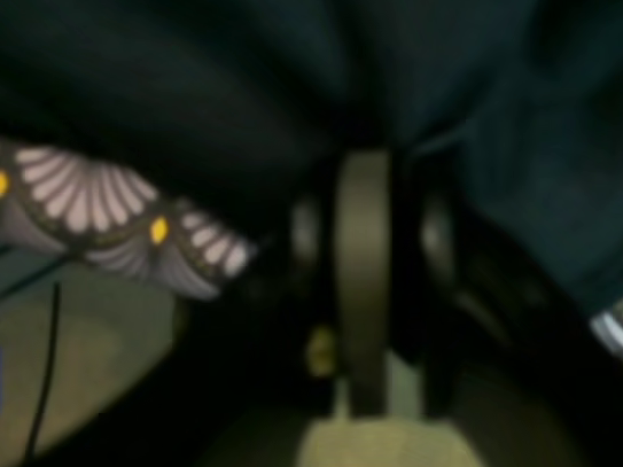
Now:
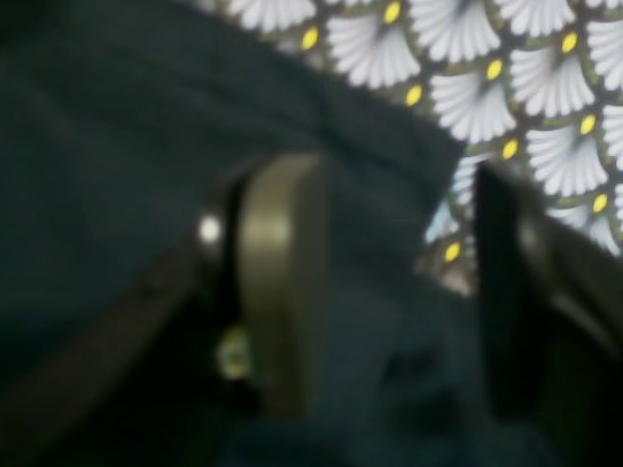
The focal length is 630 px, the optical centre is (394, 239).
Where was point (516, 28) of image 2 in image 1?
out of view
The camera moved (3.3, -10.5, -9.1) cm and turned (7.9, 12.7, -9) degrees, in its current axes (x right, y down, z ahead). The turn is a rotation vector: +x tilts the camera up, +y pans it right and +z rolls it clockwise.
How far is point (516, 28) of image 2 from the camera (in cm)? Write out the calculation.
Match in image 1: out of view, so can't triangulate
Depth by eye ≈ 20.5 cm
